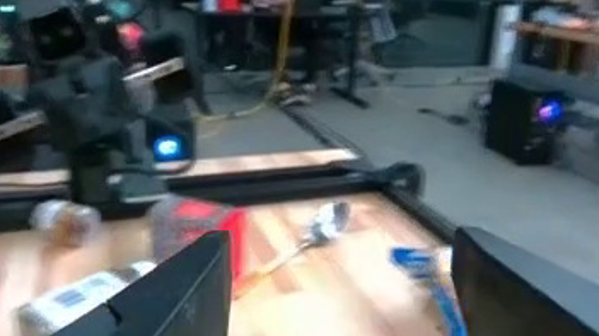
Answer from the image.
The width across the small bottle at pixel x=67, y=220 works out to 63mm.
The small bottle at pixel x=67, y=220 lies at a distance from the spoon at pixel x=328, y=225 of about 277mm.
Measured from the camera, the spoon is 611mm away.
